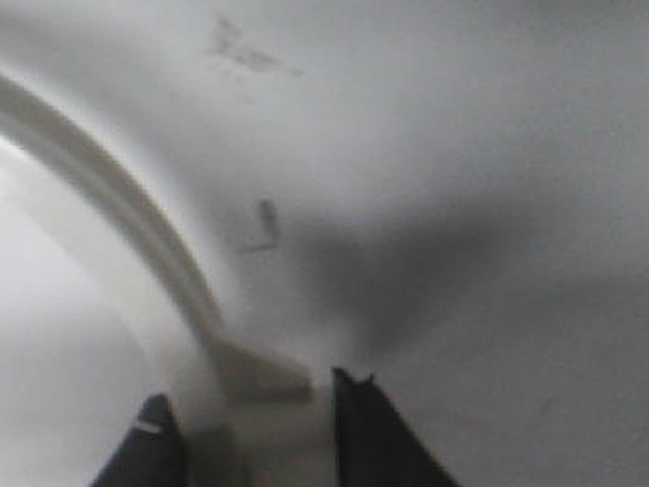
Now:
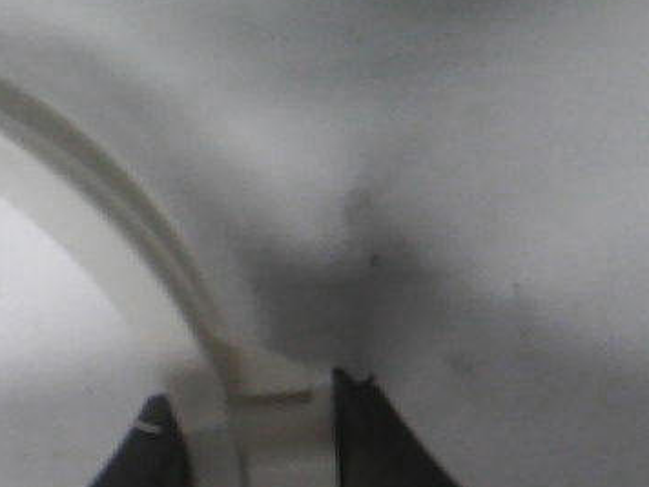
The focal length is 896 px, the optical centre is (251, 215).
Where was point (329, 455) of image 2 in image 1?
moved
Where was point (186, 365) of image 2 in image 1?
moved
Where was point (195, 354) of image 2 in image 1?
moved
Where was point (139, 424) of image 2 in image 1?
on the gripper
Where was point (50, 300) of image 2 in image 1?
out of view
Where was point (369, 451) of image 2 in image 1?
on the gripper
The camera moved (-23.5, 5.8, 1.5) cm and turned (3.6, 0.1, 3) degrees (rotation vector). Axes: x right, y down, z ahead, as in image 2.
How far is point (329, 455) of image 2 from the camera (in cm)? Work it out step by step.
In image 1: it moved, so can't triangulate
Depth ≈ 11.2 cm
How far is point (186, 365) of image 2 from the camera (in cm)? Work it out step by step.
In image 1: it moved, so can't triangulate
Depth ≈ 11.3 cm
